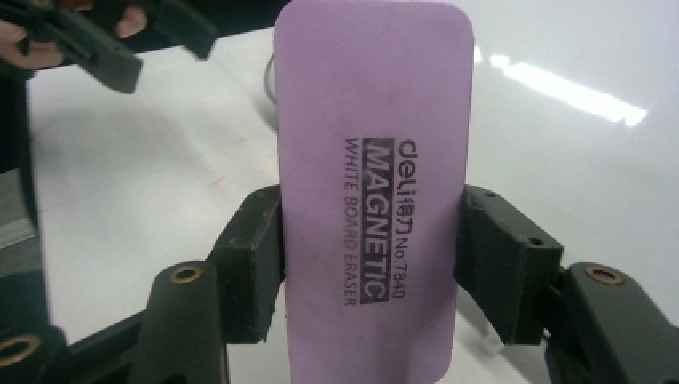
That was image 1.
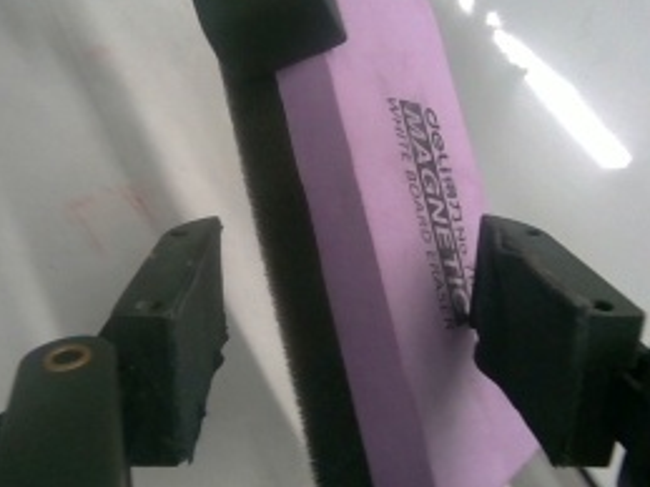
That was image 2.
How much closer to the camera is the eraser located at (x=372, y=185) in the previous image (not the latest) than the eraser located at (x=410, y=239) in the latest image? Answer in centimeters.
2.3
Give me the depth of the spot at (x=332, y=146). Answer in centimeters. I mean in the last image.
10.1
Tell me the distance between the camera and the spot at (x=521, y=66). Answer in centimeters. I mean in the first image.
41.2
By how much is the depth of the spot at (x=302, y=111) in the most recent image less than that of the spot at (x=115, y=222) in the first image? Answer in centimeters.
14.3
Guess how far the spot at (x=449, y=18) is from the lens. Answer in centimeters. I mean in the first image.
8.0
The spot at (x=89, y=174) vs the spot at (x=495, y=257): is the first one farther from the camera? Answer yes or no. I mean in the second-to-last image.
Yes.
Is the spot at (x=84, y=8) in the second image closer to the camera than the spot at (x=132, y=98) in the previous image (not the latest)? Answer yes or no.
Yes.
